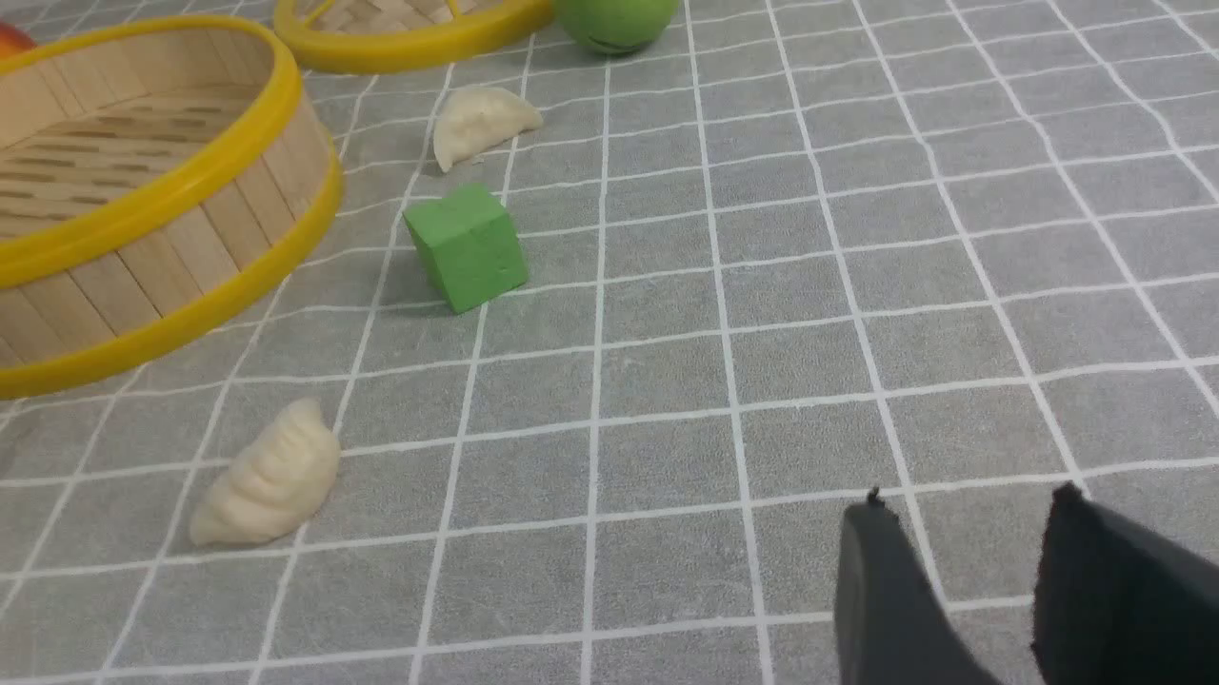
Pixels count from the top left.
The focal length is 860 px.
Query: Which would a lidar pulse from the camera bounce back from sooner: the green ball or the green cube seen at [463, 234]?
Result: the green cube
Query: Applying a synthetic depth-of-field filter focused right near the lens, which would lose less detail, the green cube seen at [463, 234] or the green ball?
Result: the green cube
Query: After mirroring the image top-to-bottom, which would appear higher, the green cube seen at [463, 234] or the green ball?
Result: the green cube
